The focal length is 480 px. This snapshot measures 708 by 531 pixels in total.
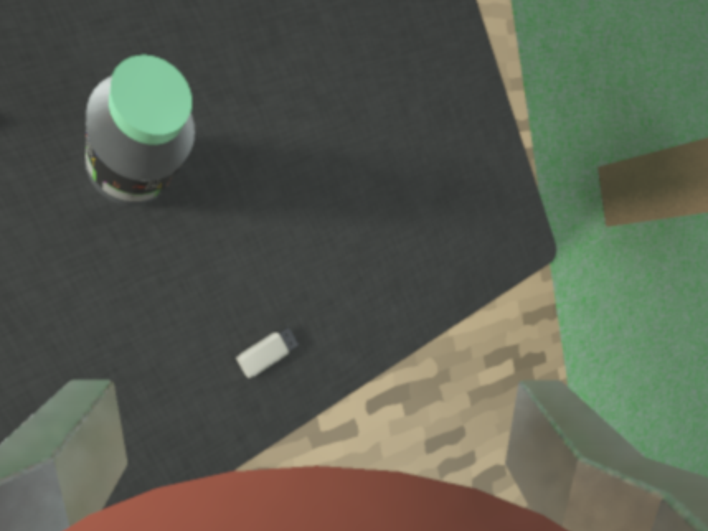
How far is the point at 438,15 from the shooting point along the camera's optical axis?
41.1 centimetres

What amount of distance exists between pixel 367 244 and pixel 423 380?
0.116 m

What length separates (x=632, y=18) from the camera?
6.092ft

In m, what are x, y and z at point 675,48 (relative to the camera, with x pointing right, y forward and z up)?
(1.193, 1.983, 0.799)

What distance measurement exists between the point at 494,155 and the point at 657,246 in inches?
68.66

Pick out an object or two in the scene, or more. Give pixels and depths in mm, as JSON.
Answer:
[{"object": "plug", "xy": [266, 352], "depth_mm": 309}, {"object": "bottle", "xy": [137, 131], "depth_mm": 186}]

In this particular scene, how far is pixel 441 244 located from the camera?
0.398 m

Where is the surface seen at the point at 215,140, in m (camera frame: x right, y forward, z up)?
(-0.089, 0.311, 0.079)

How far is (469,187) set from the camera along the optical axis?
41.7 centimetres

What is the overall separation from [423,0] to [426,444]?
1.146 ft

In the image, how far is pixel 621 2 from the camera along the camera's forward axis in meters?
1.828

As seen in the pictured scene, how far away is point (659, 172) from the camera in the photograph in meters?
1.559

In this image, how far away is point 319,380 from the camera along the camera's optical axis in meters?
0.336

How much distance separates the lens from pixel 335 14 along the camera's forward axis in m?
0.363

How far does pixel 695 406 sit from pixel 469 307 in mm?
2040
